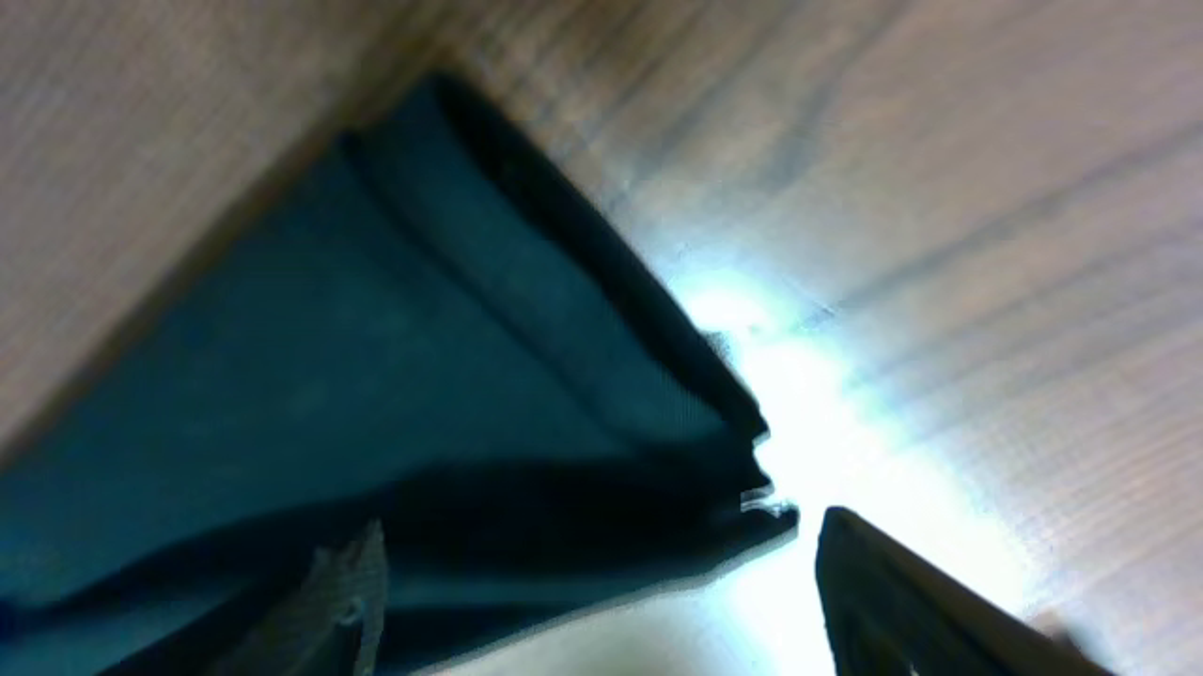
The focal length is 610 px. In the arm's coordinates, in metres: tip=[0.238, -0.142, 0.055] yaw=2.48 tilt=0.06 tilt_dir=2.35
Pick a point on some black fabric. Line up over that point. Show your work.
Black fabric: at (433, 368)
Where the gripper would land: (582, 364)
Error right in the picture ≈ -0.038 m
Error up in the picture ≈ -0.002 m
Picture right, in the arm's axes = (cos(yaw), sin(yaw)) = (cos(2.48), sin(2.48)) = (-0.789, 0.614)
Picture up, in the arm's axes = (-sin(yaw), cos(yaw)) = (-0.614, -0.789)
Move = error right × picture right + error up × picture up = -0.038 × (-0.789, 0.614) + (-0.002) × (-0.614, -0.789) = (0.031, -0.022) m
Target = tip + move = (0.238, -0.142) + (0.031, -0.022) = (0.269, -0.164) m
Length of the move = √(0.031² + (-0.022)²) = 0.038 m
Lined up before the move (within 0.02 m)? 0.038 ≥ 0.02, so no
